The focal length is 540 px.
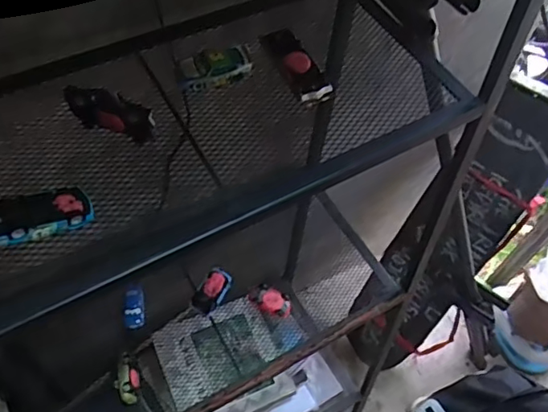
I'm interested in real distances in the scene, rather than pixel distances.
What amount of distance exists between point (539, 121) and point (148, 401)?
3.136 ft

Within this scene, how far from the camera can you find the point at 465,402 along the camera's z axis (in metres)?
0.803

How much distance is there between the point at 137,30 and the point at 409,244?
86.1 centimetres

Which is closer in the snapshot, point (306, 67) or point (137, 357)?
point (306, 67)

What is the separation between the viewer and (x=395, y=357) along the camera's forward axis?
1325 mm

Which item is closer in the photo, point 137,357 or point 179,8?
point 179,8

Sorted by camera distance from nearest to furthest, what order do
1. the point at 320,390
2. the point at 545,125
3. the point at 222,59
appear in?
the point at 222,59, the point at 545,125, the point at 320,390

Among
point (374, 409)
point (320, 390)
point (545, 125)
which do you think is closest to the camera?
point (545, 125)

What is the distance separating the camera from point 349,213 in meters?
1.391

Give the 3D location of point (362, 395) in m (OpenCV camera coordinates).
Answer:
(0.188, 0.400, 1.148)

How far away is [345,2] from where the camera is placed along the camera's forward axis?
66.7 centimetres

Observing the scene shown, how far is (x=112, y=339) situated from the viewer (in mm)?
1035

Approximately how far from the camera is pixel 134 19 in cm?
57.9

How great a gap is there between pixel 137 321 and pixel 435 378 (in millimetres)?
895

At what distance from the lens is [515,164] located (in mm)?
1136

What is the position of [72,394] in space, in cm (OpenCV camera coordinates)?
(-38.1, 35.6, 102.6)

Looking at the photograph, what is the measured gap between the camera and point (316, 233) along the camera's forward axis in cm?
140.5

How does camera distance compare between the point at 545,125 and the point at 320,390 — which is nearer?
the point at 545,125

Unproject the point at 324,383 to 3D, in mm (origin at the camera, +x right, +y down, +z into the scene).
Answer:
(109, 384, 1175)

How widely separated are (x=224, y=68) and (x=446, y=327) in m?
1.098

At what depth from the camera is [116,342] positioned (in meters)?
1.041

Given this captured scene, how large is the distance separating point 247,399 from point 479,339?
2.023 ft

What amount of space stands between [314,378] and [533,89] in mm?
734
